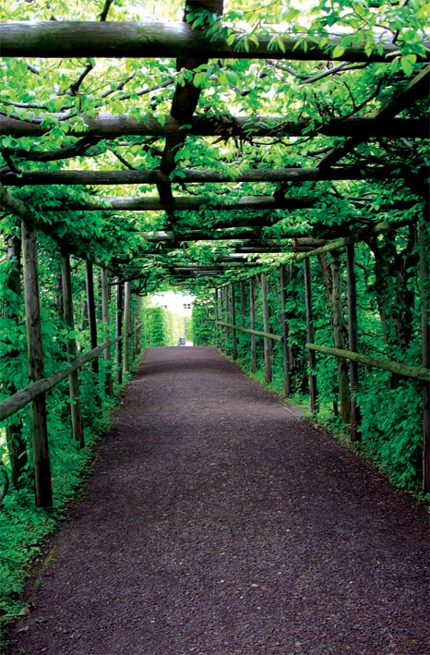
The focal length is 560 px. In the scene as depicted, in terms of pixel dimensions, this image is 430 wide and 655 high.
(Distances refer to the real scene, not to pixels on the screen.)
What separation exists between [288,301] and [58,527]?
742cm

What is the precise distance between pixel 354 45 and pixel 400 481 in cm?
396

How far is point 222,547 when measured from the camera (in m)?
4.14

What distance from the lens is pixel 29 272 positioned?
5078 millimetres

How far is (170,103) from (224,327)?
21.8 metres

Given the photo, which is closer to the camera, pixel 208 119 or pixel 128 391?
pixel 208 119

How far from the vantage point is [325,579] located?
141 inches

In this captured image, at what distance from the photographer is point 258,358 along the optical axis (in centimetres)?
1662

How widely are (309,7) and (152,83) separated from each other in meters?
1.02

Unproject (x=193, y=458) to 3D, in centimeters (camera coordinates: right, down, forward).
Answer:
(-26, 156, 674)

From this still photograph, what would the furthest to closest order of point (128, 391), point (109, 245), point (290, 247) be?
point (128, 391) → point (290, 247) → point (109, 245)

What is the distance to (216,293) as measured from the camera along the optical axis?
2866 cm

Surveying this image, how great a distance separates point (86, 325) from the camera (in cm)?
1090

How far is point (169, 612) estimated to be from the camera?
128 inches

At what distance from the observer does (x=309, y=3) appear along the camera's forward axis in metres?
2.71

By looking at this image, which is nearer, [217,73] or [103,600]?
[217,73]

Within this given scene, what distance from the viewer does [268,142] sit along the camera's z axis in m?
4.45

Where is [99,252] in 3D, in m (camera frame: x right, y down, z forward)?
(-1.65, -1.06, 8.04)

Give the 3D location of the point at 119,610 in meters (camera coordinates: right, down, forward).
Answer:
(-0.56, 1.65, 3.31)

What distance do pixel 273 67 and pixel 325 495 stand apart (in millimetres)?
3680

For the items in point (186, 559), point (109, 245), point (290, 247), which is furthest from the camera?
point (290, 247)

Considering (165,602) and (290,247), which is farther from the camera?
(290,247)

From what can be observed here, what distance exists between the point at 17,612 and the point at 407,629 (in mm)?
2205
